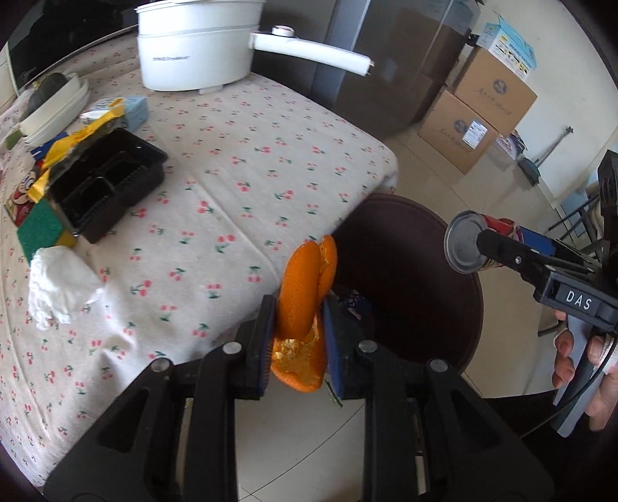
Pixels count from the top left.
Q: Depth estimate for the spot at pixel x=371, y=367, please. In centimeters, please. Reply in plain English.
A: Looks like 6.7 cm.
Q: From the camera's point of view, which is nearer: the spot at pixel x=380, y=244 or the spot at pixel x=189, y=385? Reply in plain English.
A: The spot at pixel x=189, y=385 is in front.
Q: please estimate depth for the spot at pixel x=349, y=426
In centimeters, please. Reply in plain English.
A: 38.8 cm from the camera.
Q: Say the depth of the spot at pixel x=353, y=128. In centimeters, please. Reply in plain English.
A: Close to 32.2 cm.
Q: How far from the spot at pixel x=350, y=397 is the spot at pixel x=380, y=244 (centimeters)? Reply in plain English.
A: roughly 33.7 cm
